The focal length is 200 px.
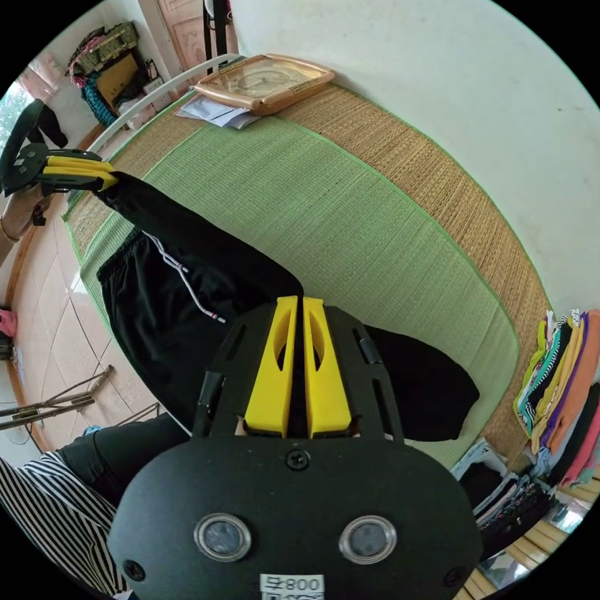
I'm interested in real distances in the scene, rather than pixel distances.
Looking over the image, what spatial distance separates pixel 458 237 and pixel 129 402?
7.300 ft

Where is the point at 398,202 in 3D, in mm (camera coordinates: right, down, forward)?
(326, -326, 585)

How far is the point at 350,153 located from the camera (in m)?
0.600

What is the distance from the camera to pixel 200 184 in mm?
580

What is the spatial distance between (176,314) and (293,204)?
464 millimetres

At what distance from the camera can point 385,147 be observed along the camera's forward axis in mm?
608

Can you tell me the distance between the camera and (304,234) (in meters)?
0.565

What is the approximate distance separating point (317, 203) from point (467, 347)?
2.259 feet

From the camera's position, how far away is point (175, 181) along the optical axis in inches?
22.88

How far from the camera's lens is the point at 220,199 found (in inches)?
22.56

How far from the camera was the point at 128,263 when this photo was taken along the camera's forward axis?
1.656 feet

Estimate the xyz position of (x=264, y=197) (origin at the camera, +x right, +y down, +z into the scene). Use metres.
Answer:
(-0.109, -0.314, 0.576)

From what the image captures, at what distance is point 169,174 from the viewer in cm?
58.5

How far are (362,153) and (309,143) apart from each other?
19.3 cm

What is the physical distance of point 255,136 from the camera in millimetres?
605

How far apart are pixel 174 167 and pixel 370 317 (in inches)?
34.25

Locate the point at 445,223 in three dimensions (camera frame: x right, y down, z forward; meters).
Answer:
(0.512, -0.273, 0.581)

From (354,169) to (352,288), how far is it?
0.416 meters
